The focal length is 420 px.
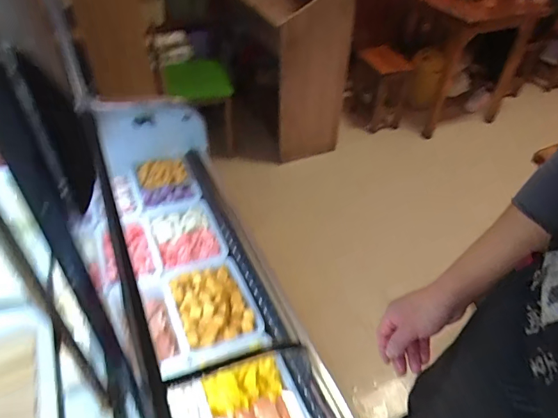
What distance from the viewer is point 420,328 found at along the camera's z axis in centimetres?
54.9

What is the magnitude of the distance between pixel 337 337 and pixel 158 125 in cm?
201.5

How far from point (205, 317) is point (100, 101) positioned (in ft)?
2.292

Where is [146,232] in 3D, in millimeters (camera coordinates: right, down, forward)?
(-377, 68, 1184)

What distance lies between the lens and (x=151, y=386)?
0.631 meters

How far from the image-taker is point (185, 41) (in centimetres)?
245.4

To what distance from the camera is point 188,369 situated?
2.869 feet

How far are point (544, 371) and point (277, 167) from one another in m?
2.209

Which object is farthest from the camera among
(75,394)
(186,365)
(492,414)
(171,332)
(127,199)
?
(127,199)

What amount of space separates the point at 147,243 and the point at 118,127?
381mm

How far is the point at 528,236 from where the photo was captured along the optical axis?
0.505 metres

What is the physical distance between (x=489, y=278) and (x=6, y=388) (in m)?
0.539

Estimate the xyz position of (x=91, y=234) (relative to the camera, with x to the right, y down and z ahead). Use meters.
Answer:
(-0.496, 0.068, 1.101)

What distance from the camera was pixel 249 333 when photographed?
3.048 feet

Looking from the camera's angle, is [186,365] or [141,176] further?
[141,176]

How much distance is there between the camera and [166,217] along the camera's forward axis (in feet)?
3.939

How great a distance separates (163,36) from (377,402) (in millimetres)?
2068

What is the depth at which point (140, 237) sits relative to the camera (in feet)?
3.815

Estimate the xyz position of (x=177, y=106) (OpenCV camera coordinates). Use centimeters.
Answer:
(-32.9, -33.3, 135.4)

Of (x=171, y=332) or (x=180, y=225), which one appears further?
(x=180, y=225)

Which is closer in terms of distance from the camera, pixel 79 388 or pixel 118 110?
pixel 79 388

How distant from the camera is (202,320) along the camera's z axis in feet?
3.127

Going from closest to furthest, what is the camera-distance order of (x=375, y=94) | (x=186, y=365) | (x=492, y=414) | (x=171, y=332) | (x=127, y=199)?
(x=492, y=414)
(x=186, y=365)
(x=171, y=332)
(x=127, y=199)
(x=375, y=94)
